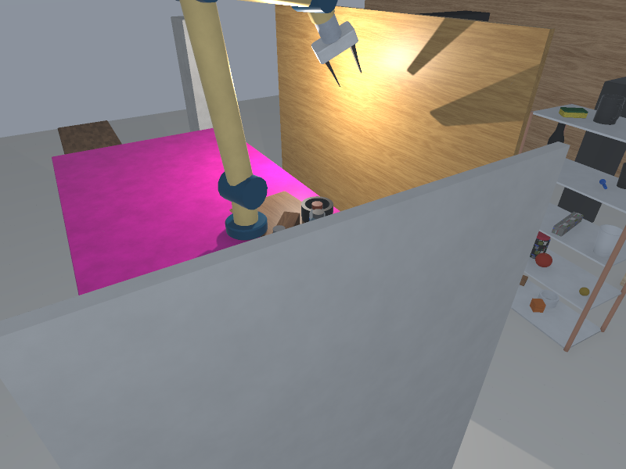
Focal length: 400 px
Prompt: distance camera the surface at (397, 295)
Response: By my estimate, the surface at (397, 295) is 58 cm from the camera.

Prompt: How far is the surface at (243, 198) away from the surface at (221, 131)?
Response: The distance of the surface at (243, 198) from the surface at (221, 131) is about 18 cm.

Prompt: what is distance of the surface at (324, 41) to the camera
Response: The distance from the camera to the surface at (324, 41) comes out to 119 cm.

Prompt: The surface at (206, 119) is how far from the camera?
Response: The depth of the surface at (206, 119) is 220 cm.

Prompt: If I'm looking through this camera, how far away is the surface at (221, 131)?
Response: By my estimate, the surface at (221, 131) is 98 cm from the camera.

Prompt: I wonder if the surface at (243, 198) is further away from the camera than the surface at (207, 69).
Response: Yes.

Prompt: How far away from the viewer does the surface at (595, 291) sit?
Response: Looking through the camera, the surface at (595, 291) is about 168 cm away.

